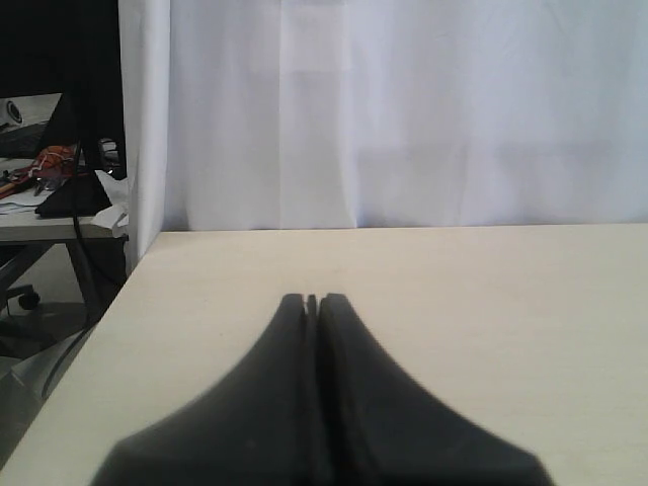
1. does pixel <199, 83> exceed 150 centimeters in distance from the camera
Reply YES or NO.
NO
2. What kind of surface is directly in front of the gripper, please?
A bare, pale tabletop.
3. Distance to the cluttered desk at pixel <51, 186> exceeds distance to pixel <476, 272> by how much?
36.5 centimeters
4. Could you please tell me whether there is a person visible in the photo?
No, there is no person visible in the photo.
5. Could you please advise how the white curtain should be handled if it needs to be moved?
Please grip the fabric gently and slide it aside slowly, so that it doesn't snag or tear.
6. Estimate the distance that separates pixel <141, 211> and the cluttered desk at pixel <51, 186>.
38.0 centimeters
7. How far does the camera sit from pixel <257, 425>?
6.2 centimeters
